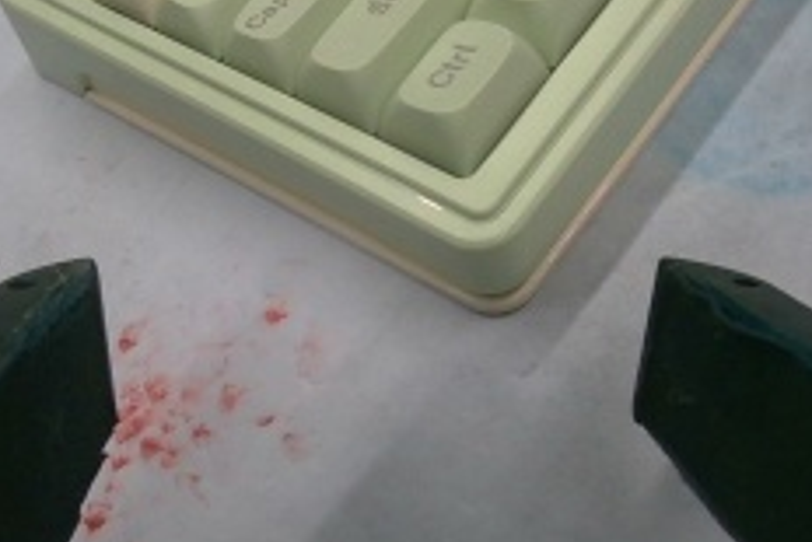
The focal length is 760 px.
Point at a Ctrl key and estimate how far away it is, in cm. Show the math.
Position in the image: (474, 85)
Edge pixels: (418, 155), (510, 32)
Apparent size = sqrt((510 - 418)^2 + (155 - 32)^2) = 154 px
Actual size: about 2.2 cm
Distance = focal length * actual size / apparent size = 760 * 2.2 / 154 = 10.9 cm
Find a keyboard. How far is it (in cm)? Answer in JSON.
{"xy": [425, 85], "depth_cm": 11.5}
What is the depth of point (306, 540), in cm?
12.4
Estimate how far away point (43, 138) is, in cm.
18.9
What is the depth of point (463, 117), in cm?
11.2
